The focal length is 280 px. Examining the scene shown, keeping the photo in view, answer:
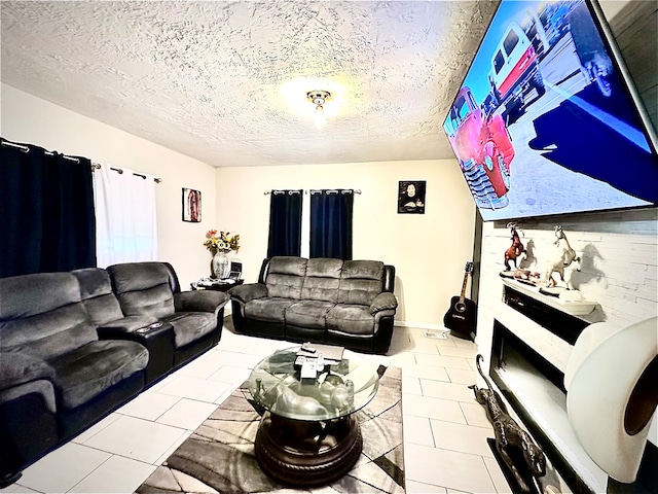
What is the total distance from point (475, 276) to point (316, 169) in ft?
9.02

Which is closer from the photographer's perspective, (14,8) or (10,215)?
(14,8)

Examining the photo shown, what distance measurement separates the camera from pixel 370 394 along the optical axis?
174cm

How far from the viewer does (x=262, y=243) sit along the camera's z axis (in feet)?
15.0

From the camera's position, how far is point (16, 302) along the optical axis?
1.90 metres

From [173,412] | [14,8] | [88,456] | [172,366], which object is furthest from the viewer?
[172,366]

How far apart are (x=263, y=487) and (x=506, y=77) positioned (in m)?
2.37

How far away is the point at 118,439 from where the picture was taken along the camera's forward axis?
179cm

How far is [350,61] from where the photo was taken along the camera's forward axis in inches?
64.6

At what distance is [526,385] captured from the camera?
192cm

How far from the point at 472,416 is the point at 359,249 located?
2544mm

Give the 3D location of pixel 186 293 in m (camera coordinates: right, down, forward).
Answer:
(-1.65, 0.54, 3.22)

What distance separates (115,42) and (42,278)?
177 cm

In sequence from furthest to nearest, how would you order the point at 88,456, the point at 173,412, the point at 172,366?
the point at 172,366, the point at 173,412, the point at 88,456

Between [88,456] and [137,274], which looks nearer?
[88,456]

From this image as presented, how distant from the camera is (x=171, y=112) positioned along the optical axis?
2445 millimetres

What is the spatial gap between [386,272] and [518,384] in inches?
77.4

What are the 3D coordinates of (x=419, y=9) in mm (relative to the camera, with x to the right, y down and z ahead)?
(413, -1077, 1266)

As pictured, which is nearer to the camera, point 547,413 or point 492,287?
point 547,413

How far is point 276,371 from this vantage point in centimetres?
205

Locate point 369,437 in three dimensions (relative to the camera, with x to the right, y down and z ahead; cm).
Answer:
(27, 127, 186)

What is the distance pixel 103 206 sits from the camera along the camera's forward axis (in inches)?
110

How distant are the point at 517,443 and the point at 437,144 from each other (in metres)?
2.80
